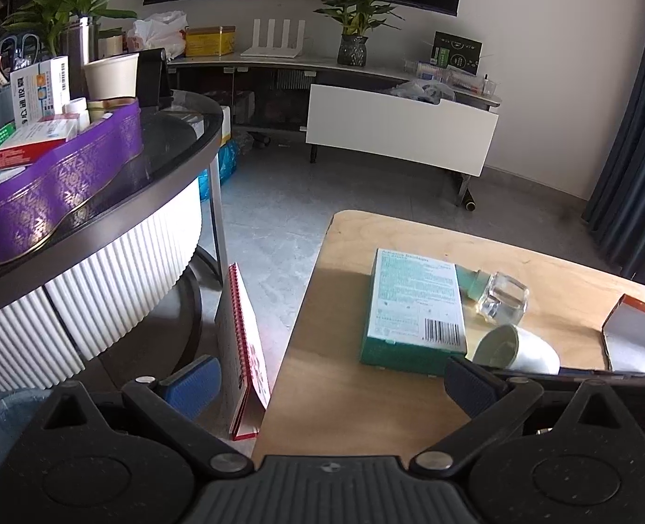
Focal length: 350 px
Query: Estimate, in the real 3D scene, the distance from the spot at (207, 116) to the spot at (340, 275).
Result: 34.2 cm.
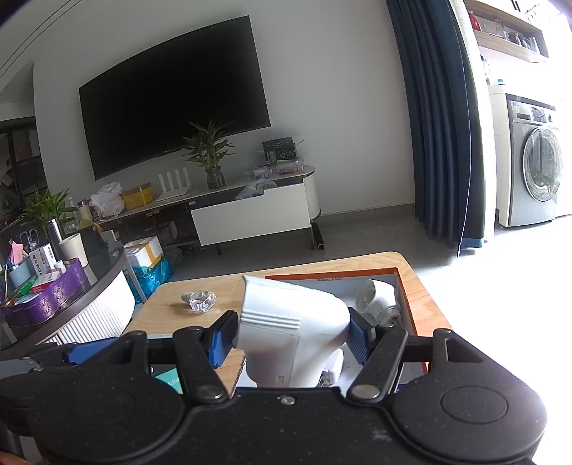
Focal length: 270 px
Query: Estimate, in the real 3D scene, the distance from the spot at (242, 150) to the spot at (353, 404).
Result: 170.5 cm.
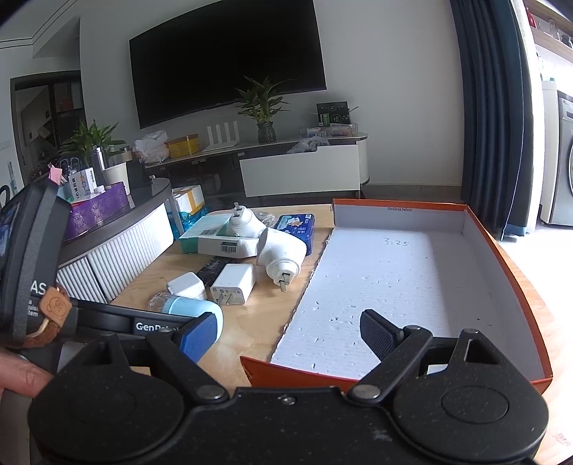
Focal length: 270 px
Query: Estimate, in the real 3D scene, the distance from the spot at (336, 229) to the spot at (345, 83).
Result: 137.9 cm.
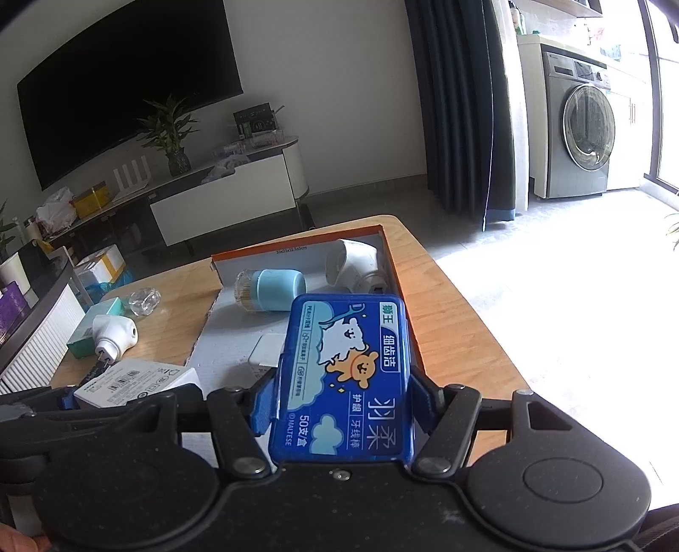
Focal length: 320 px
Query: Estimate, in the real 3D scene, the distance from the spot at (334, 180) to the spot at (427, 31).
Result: 94.3 cm.
